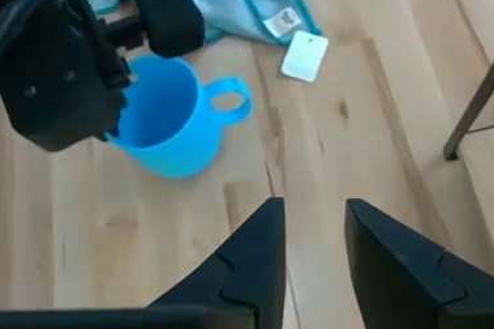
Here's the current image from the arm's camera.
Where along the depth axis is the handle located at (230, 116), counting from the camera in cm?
roughly 39.2 cm
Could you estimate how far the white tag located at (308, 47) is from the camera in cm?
roughly 42.9 cm
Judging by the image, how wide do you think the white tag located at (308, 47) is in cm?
roughly 3.5 cm
